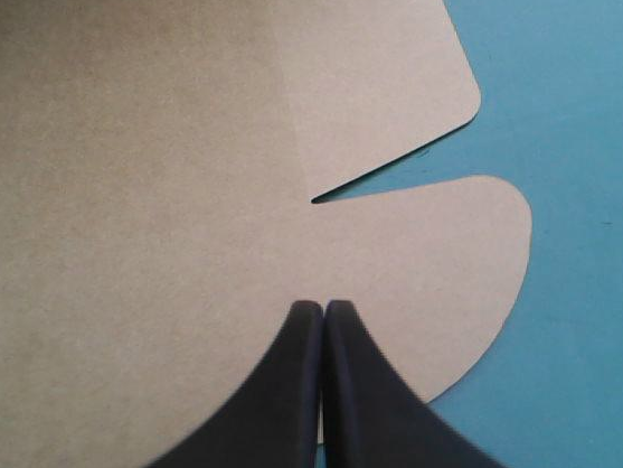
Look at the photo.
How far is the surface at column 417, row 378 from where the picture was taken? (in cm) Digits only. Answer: 22.8
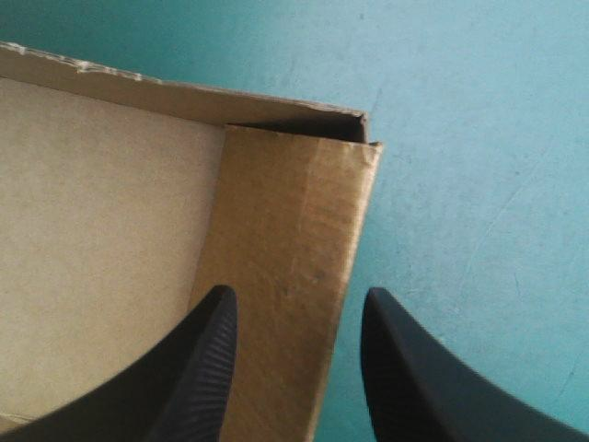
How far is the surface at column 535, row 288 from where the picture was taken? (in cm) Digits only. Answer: 23.3
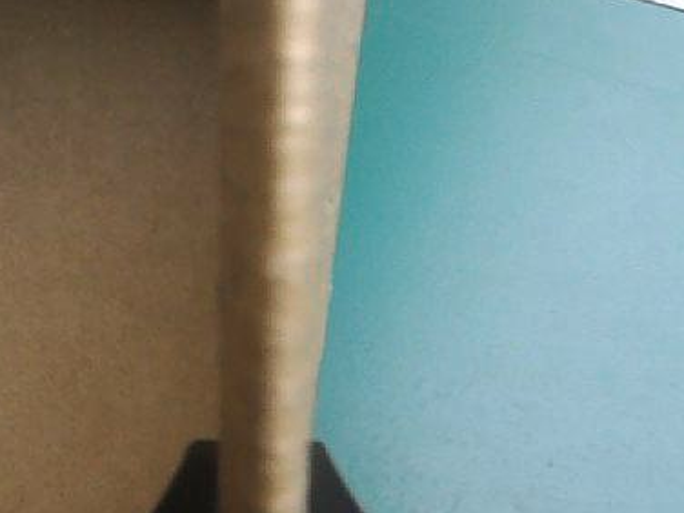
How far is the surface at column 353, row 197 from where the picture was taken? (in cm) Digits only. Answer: 44.5
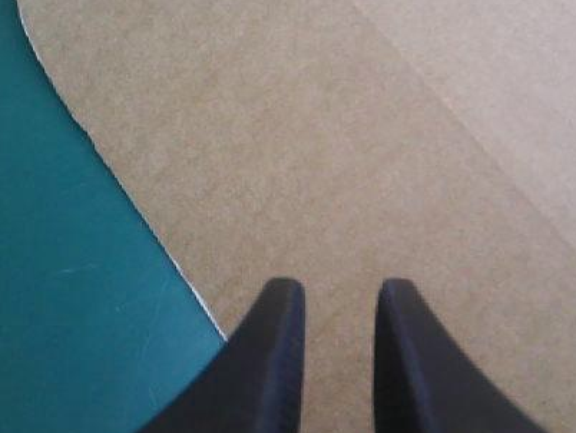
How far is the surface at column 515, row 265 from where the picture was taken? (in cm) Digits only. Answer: 19.2
